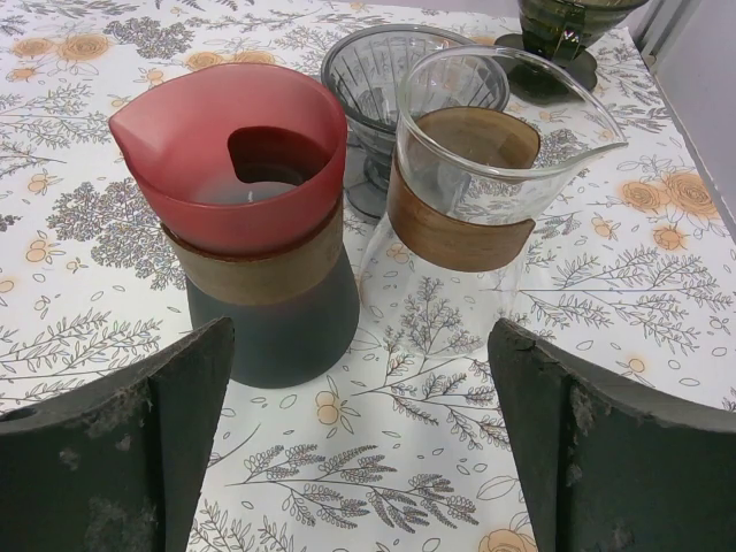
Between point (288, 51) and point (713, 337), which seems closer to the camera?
point (713, 337)

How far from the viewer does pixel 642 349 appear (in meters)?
0.26

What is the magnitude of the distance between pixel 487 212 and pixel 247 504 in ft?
0.54

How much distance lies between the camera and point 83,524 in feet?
0.23

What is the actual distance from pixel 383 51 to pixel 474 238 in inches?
6.68

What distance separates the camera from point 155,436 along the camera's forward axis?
0.313 feet

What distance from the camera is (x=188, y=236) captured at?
0.469 ft

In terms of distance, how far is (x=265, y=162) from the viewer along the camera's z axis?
199mm

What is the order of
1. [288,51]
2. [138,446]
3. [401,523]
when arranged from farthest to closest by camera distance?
[288,51] > [401,523] > [138,446]

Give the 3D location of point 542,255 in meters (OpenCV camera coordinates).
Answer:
(0.114, -0.014, 0.291)

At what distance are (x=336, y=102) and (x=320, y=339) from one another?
10.9 cm

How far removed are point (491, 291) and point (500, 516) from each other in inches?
4.84

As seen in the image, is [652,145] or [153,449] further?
[652,145]

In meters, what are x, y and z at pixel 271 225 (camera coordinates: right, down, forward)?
(-0.029, -0.016, 0.140)

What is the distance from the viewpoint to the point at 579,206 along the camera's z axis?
0.32 meters

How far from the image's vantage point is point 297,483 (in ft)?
0.69

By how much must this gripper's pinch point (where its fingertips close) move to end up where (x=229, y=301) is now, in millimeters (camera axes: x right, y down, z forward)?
(-50, -8, 22)

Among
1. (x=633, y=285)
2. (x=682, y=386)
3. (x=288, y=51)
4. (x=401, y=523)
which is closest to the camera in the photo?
(x=401, y=523)

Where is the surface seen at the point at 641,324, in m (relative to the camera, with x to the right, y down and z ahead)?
(0.164, 0.028, 0.267)

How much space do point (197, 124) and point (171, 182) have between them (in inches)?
0.96

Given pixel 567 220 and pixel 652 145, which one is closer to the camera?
pixel 567 220

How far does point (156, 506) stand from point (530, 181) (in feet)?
0.46

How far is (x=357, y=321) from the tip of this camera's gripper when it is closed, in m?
0.10

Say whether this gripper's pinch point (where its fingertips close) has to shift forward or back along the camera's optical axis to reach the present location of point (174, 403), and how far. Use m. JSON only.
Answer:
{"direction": "back", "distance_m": 0.045}

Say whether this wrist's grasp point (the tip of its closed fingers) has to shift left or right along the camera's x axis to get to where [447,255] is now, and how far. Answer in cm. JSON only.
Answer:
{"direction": "right", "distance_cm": 3.5}

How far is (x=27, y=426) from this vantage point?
6.8cm

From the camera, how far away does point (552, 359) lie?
10.5cm
